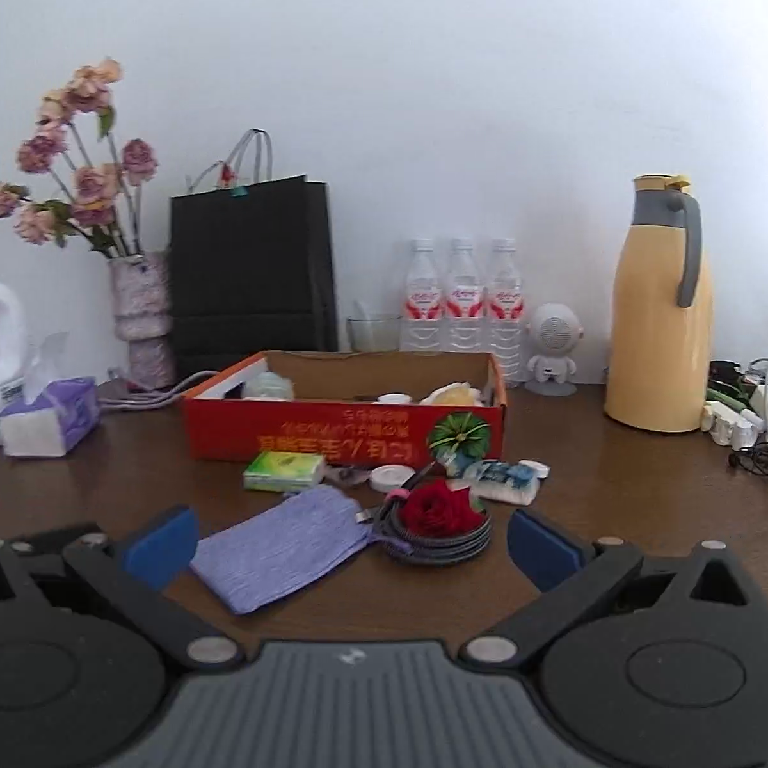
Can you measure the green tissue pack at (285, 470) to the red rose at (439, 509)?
The estimated distance from the red rose to the green tissue pack at (285, 470) is 0.158 metres.
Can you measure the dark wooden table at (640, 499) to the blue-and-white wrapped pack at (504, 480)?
The estimated distance from the blue-and-white wrapped pack at (504, 480) to the dark wooden table is 0.132 metres.
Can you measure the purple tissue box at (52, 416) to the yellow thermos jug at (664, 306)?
The estimated distance from the yellow thermos jug to the purple tissue box is 0.732 metres.
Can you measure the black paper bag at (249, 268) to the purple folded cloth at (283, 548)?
The estimated distance from the purple folded cloth to the black paper bag is 0.476 metres.
